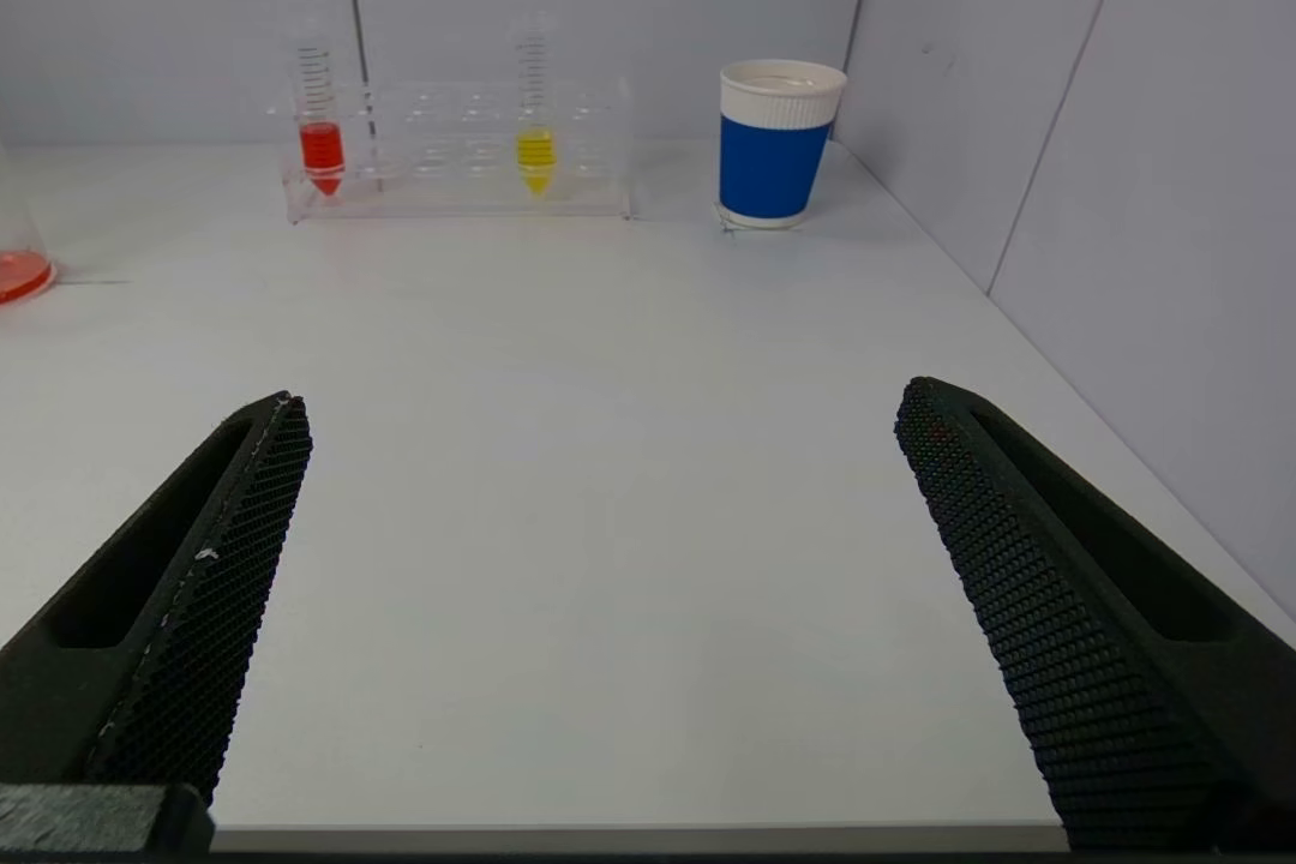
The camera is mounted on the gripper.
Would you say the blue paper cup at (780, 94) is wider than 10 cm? no
